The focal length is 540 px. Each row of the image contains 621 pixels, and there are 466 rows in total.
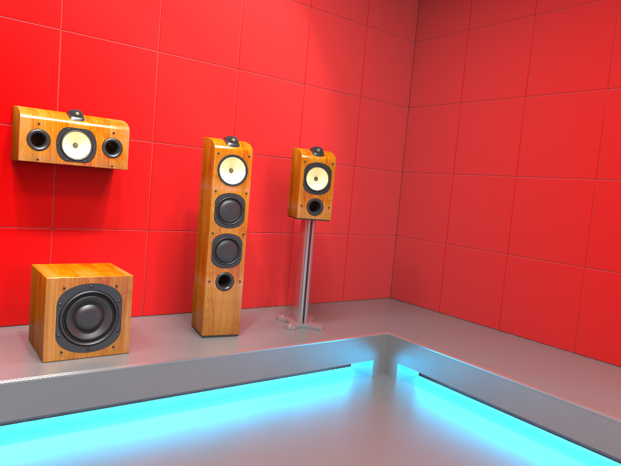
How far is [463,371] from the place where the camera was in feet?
9.04

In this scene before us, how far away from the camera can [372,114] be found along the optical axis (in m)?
3.97

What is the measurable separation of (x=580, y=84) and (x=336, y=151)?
1.57 m

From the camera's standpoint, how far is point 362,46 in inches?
151

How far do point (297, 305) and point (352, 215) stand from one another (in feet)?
3.37

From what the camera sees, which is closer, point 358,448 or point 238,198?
point 358,448

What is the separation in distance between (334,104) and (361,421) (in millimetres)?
2160

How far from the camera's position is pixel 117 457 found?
202 centimetres

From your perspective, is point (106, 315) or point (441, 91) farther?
point (441, 91)

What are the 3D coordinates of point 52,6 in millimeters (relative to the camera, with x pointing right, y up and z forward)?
(-1273, 1114, 2653)

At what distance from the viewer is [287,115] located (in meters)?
3.53

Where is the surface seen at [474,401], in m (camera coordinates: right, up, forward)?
(0.88, -0.91, 2.90)

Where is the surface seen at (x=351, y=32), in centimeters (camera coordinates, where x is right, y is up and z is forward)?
(29, 140, 376)

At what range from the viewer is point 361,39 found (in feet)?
12.5

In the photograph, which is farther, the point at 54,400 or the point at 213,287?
the point at 213,287

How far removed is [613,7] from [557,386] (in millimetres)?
2072

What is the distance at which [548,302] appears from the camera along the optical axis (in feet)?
10.6

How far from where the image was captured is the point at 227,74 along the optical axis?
3246 millimetres

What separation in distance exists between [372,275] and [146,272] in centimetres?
177

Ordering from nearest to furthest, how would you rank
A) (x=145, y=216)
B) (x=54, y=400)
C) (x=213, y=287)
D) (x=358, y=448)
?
1. (x=54, y=400)
2. (x=358, y=448)
3. (x=213, y=287)
4. (x=145, y=216)

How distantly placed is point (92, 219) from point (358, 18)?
227 cm

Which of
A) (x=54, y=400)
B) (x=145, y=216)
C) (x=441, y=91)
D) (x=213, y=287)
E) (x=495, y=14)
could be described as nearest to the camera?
(x=54, y=400)

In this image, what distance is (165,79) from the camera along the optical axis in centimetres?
303
